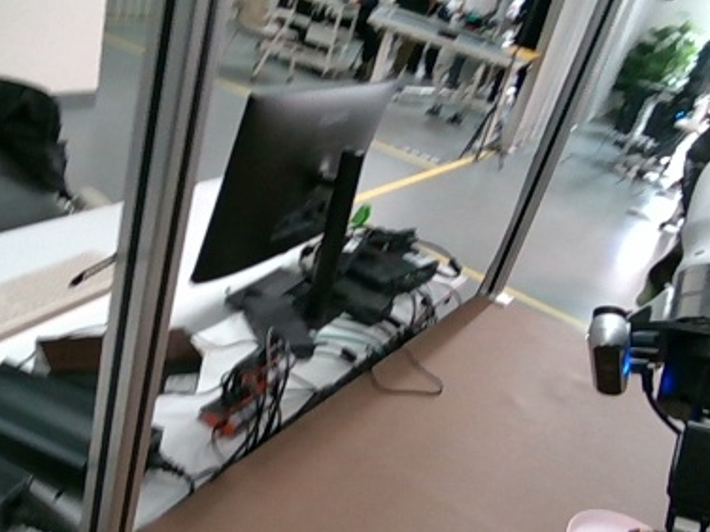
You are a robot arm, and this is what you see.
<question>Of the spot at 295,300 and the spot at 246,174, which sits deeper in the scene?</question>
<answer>the spot at 295,300</answer>
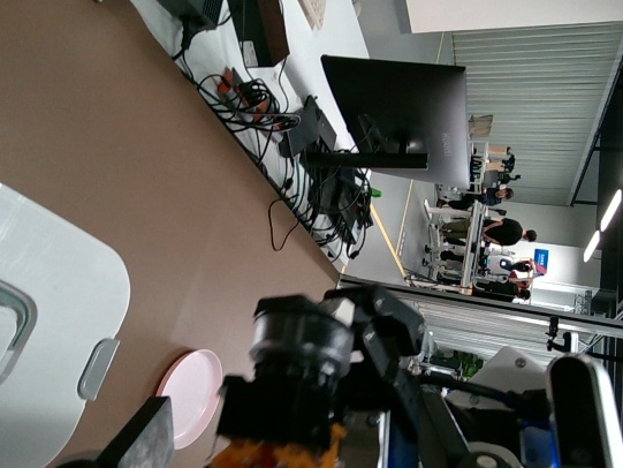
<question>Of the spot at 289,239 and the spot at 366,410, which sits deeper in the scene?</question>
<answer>the spot at 289,239</answer>
